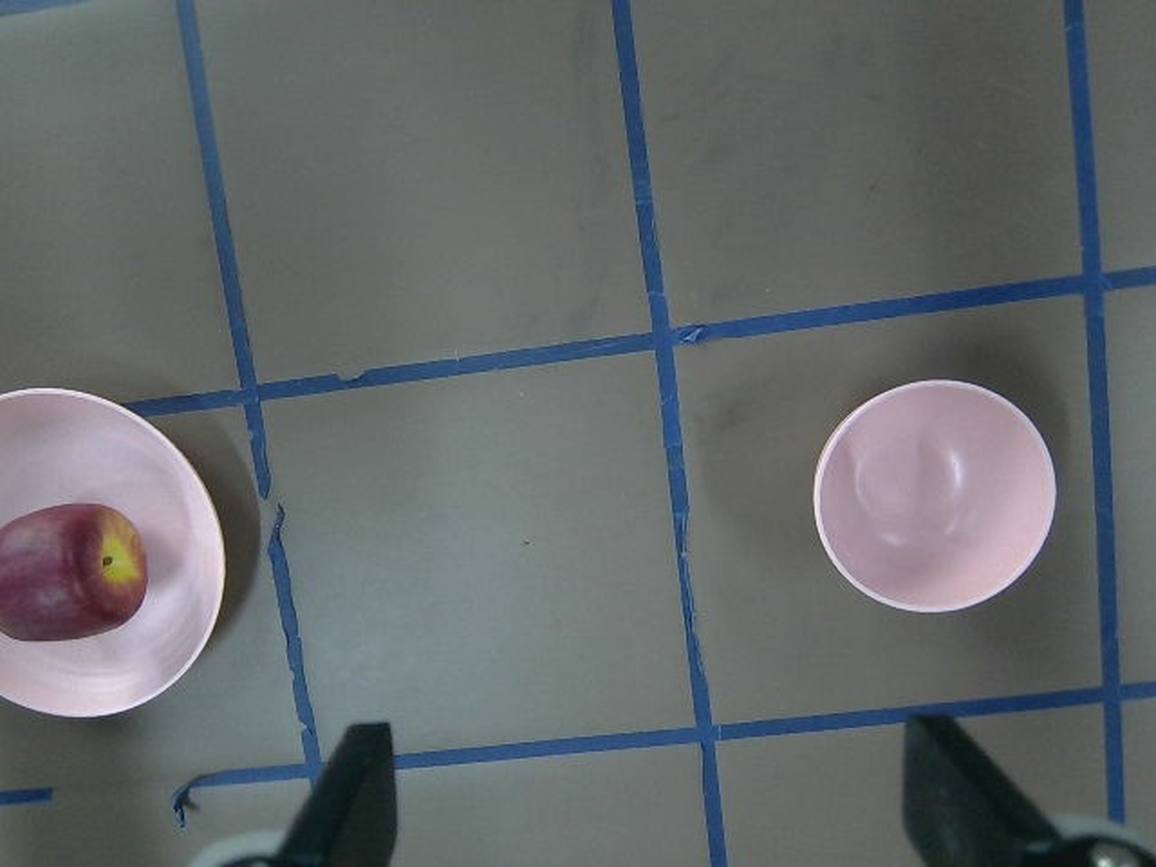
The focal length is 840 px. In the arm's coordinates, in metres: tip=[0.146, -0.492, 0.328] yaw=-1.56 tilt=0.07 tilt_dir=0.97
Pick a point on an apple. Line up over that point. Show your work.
Apple: at (74, 569)
Spot straight below the gripper: (639, 499)
Offset right in the image: about -0.293 m
Offset up in the image: about -0.023 m
Image right, in the arm's axes = (cos(yaw), sin(yaw)) = (cos(-1.56), sin(-1.56)) = (0.011, -1.000)
Image up, in the arm's axes = (-sin(yaw), cos(yaw)) = (1.000, 0.011)
Move = offset right * image right + offset up * image up = -0.293 * (0.011, -1.000) + (-0.023) * (1.000, 0.011) = (-0.026, 0.293) m
New position = tip + move = (0.146, -0.492) + (-0.026, 0.293) = (0.120, -0.199) m
Length of the move = sqrt((-0.026)^2 + 0.293^2) = 0.294 m
Already lined up (within 0.02 m)? 0.294 >= 0.02, so no
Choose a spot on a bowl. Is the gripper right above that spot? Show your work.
Bowl: at (932, 477)
Spot straight below the gripper: (639, 499)
Offset right in the image: about 0.163 m
Offset up in the image: about 0.010 m
Image right, in the arm's axes = (cos(yaw), sin(yaw)) = (cos(-1.56), sin(-1.56)) = (0.011, -1.000)
Image up, in the arm's axes = (-sin(yaw), cos(yaw)) = (1.000, 0.011)
Move = offset right * image right + offset up * image up = 0.163 * (0.011, -1.000) + 0.010 * (1.000, 0.011) = (0.012, -0.163) m
New position = tip + move = (0.146, -0.492) + (0.012, -0.163) = (0.158, -0.655) m
Length of the move = sqrt(0.012^2 + (-0.163)^2) = 0.163 m
Lined up (within 0.02 m)? 0.163 >= 0.02, so no
